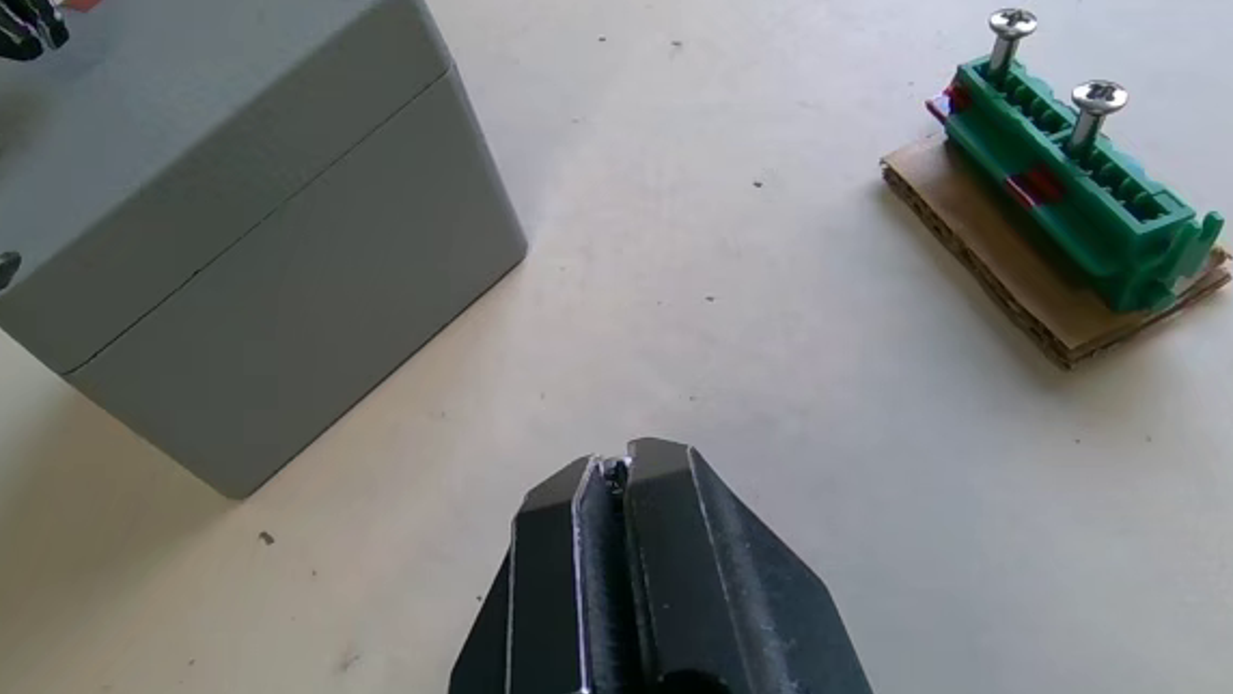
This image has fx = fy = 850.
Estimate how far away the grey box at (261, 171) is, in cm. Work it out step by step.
Actual span ~ 7.3 cm
Edge pixels: (22, 344), (440, 43)
Span in pixels = sqrt((440 - 22)**2 + (344 - 43)**2) = 515 px
Distance from the camera = focal length * actual span / span in pixels = 850 * 7.3 / 515 = 12.0 cm
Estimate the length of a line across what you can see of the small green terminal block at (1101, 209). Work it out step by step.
Actual span ~ 4.8 cm
Edge pixels: (948, 86), (1188, 280)
Span in pixels = sqrt((1188 - 948)**2 + (280 - 86)**2) = 309 px
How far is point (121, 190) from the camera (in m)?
0.11
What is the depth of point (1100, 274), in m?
0.12
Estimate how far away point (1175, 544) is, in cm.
10.9
